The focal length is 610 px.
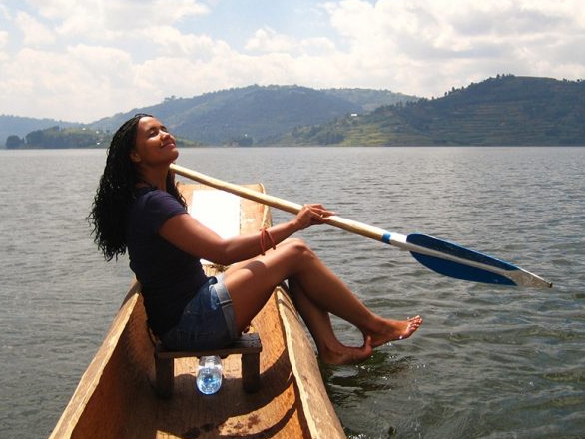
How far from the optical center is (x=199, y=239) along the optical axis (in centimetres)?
481

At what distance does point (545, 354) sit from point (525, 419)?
6.84 ft

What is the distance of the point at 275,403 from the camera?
5292mm

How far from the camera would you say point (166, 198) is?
4.99 m

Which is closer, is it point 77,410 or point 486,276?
point 77,410

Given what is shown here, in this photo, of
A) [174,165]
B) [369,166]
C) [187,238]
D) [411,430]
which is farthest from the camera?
[369,166]

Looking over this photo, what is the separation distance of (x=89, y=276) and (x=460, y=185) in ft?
93.3

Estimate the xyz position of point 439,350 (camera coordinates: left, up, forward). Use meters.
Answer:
(-2.08, -1.86, 8.65)

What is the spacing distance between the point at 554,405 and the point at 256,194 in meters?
4.16

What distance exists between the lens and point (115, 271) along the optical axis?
14712mm

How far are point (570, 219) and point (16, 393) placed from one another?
18777mm

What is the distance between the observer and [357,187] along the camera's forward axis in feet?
124

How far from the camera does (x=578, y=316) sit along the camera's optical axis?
995 centimetres

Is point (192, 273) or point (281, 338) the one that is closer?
point (192, 273)

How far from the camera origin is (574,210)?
23611mm

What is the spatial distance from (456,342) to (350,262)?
18.6ft

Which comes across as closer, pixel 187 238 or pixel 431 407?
pixel 187 238

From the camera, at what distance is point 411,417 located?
6.70 m

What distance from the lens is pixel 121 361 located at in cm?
523

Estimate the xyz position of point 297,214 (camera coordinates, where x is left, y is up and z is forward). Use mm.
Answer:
(-54, 55, 6060)

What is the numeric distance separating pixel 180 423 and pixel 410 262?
993 centimetres

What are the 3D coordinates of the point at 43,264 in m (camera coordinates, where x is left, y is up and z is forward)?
(6.35, -1.16, 15.41)

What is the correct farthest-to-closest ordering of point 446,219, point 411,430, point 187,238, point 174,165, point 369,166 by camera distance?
1. point 369,166
2. point 446,219
3. point 174,165
4. point 411,430
5. point 187,238
